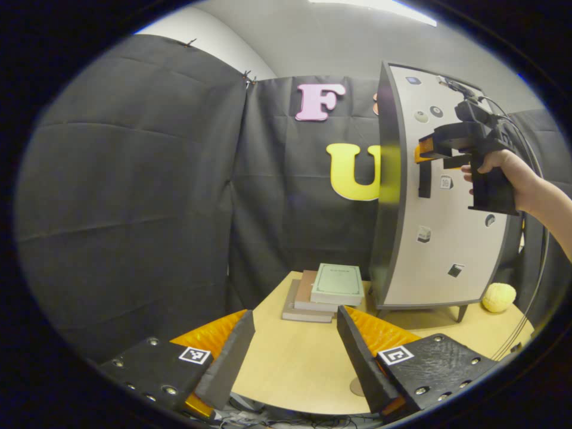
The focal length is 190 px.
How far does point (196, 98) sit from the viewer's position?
0.730m

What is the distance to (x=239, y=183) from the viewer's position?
1.043 m

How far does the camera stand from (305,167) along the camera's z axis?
3.186 feet

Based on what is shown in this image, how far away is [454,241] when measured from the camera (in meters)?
0.367

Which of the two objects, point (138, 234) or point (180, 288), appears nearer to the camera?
point (138, 234)

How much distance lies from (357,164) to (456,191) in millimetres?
599

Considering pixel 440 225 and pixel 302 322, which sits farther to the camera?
pixel 302 322

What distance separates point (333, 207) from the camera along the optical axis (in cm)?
93.3

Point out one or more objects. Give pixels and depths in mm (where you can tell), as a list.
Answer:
- light wooden table [285,369]
- cabinet door [451,238]: 370 mm
- yellow ball [498,297]
- small round disc [356,387]

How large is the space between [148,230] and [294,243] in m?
0.731

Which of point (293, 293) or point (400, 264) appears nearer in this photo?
point (400, 264)

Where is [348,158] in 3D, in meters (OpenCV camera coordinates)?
(0.316, -0.326, 0.899)

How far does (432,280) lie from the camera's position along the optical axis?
0.398 meters

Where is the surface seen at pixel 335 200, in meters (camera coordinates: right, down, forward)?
(0.246, -0.080, 0.929)

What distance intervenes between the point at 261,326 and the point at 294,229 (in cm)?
59.8

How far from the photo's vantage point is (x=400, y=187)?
0.416 m

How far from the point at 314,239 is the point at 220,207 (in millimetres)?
541

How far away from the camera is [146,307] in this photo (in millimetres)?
575
